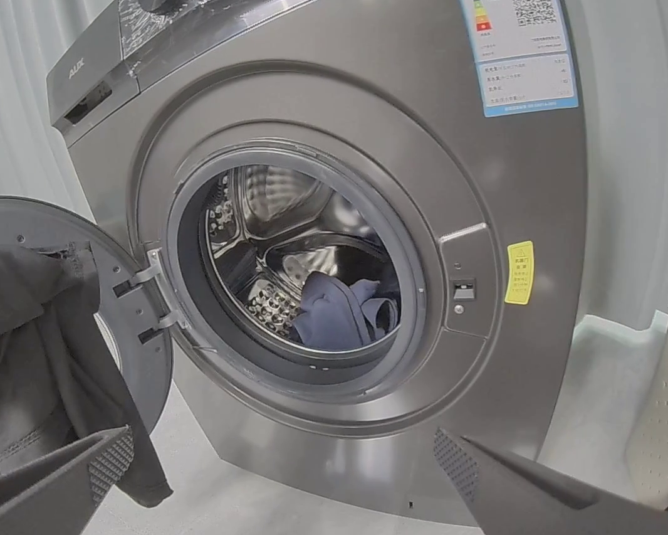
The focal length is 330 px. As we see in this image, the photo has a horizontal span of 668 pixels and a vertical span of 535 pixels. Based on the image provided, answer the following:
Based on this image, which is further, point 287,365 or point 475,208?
point 287,365

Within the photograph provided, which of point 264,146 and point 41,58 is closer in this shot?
point 264,146

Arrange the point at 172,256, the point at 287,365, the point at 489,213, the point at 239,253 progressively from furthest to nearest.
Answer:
the point at 239,253, the point at 287,365, the point at 172,256, the point at 489,213

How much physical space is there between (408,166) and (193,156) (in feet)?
0.732

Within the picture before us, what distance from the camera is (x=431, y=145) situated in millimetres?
240

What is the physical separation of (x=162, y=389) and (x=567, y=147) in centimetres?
55.3

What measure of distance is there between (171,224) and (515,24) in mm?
392

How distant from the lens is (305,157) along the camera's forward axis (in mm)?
277

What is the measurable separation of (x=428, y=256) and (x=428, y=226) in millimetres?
26

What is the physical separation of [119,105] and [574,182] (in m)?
0.451

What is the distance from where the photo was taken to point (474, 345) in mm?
303

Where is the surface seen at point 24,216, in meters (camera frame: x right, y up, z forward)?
(-0.367, 0.063, 0.281)

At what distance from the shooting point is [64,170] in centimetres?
110.4

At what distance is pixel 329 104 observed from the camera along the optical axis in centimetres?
25.2

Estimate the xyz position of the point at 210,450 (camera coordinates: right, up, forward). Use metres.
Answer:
(-0.290, -0.456, 0.702)

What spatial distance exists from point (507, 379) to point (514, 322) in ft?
0.227

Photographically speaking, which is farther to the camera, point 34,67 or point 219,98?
point 34,67

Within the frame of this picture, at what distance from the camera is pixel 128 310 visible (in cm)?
38.6

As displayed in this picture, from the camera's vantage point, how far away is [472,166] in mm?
235

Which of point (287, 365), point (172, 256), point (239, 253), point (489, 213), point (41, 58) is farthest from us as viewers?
point (41, 58)

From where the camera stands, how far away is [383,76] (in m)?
0.224

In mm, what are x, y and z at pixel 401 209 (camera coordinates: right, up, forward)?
(58, 49, 276)

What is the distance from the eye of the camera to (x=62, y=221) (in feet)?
1.040
